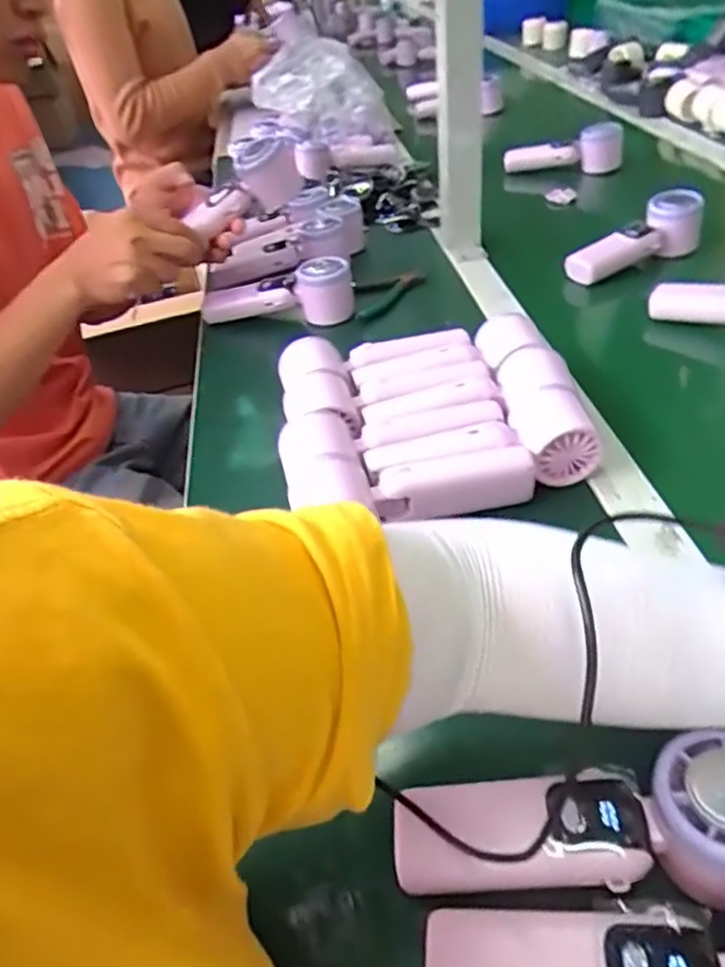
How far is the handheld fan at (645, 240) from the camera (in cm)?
76.2
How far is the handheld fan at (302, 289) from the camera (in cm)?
75.9
